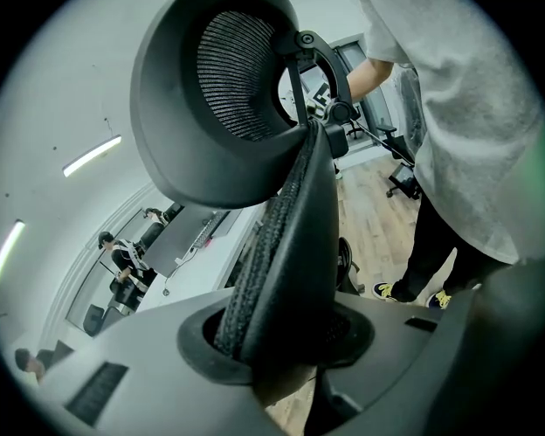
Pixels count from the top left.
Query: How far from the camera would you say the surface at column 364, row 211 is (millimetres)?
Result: 1173 millimetres.
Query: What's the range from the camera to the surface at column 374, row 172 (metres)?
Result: 1.466 metres.
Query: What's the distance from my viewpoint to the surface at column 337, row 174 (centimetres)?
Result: 181.4 centimetres.
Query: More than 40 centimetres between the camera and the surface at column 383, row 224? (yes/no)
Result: Yes.
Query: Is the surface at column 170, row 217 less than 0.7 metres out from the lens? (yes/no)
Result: No.
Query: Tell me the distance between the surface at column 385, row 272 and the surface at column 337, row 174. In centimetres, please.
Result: 152.3 centimetres.
